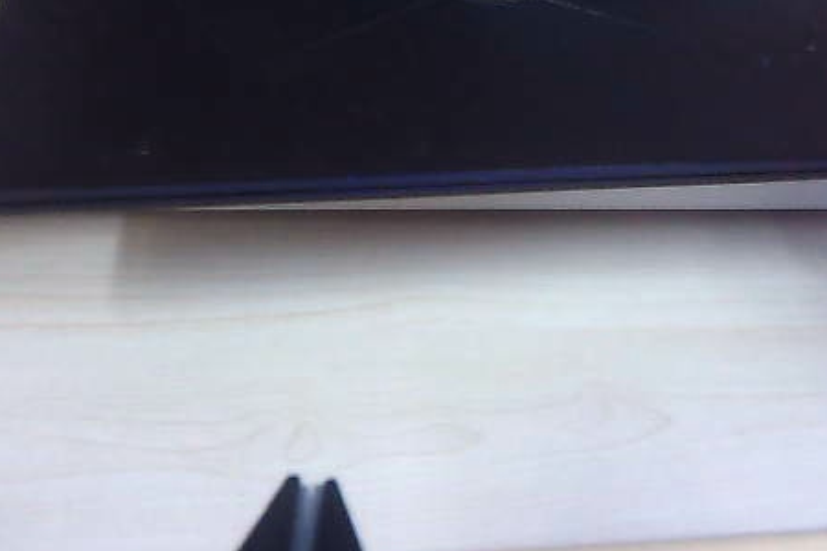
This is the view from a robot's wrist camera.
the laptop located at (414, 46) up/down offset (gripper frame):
down 3.1 centimeters
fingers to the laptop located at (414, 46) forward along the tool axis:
21.6 centimeters
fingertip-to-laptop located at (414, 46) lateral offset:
right 1.5 centimeters
